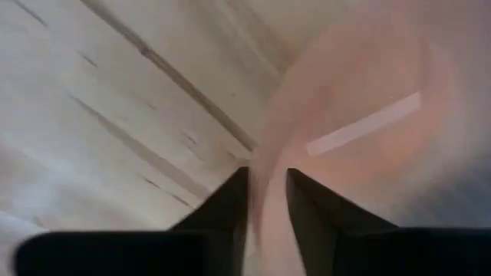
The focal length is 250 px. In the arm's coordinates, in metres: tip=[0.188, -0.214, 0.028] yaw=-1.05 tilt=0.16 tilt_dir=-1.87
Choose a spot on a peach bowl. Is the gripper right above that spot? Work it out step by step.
Peach bowl: pixel (360, 122)
Going straight down, the gripper lands at: (253, 133)
Error right in the image ~ 0.068 m
Error up in the image ~ 0.005 m
Image right, in the arm's axes = (cos(yaw), sin(yaw)) = (cos(-1.05), sin(-1.05)) = (0.498, -0.867)
Image up, in the arm's axes = (-sin(yaw), cos(yaw)) = (0.867, 0.498)
Move = error right * image right + error up * image up = 0.068 * (0.498, -0.867) + 0.005 * (0.867, 0.498) = (0.038, -0.056) m
Target = tip + move = (0.188, -0.214) + (0.038, -0.056) = (0.226, -0.270) m
Length of the move = sqrt(0.038**2 + (-0.056)**2) = 0.068 m
Lined up (within 0.02 m)? 0.068 >= 0.02, so no
